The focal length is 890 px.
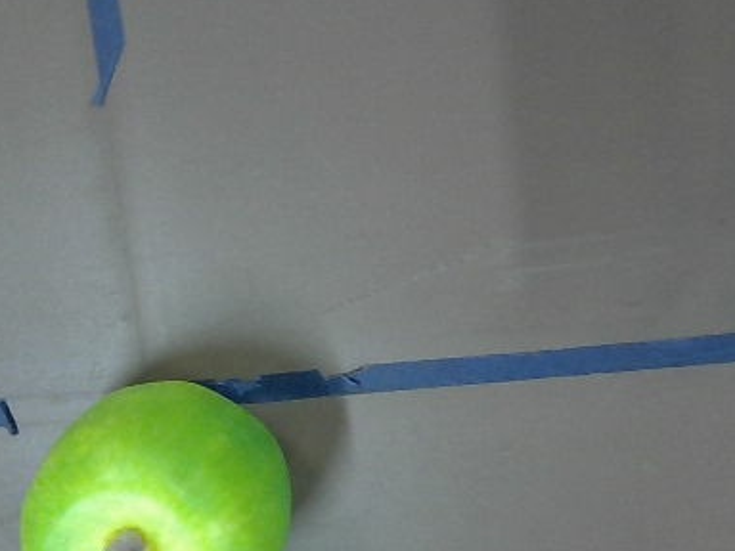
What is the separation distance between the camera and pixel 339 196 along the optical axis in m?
0.265

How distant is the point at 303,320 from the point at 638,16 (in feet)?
0.428

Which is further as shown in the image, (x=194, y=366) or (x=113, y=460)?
(x=194, y=366)

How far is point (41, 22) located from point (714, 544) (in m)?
0.259

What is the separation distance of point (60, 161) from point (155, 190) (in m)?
0.029

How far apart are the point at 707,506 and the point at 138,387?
0.180 m

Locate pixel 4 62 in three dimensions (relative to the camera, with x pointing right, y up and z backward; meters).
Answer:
(-0.105, 0.062, -0.264)

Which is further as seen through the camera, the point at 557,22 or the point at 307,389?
the point at 307,389

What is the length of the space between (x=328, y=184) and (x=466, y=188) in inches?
1.60

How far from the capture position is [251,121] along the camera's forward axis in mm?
262

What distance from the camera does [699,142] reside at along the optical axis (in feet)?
0.836

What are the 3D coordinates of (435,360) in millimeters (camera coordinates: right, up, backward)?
(21, -26, -272)

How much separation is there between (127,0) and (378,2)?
0.234ft

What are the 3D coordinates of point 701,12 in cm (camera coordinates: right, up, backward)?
(9.3, 7.3, -24.8)

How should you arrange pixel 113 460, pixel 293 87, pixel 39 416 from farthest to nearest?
pixel 39 416 > pixel 293 87 > pixel 113 460

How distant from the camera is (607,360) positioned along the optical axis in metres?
0.269

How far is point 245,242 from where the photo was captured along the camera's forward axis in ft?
0.883

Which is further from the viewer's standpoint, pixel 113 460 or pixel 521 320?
pixel 521 320

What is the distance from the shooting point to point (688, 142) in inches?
10.04

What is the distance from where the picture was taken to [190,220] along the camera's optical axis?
26.9 cm

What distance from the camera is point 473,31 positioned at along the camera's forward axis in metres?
0.253

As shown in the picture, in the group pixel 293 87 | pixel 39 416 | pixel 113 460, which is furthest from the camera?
pixel 39 416

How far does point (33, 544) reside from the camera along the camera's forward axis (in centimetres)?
24.3
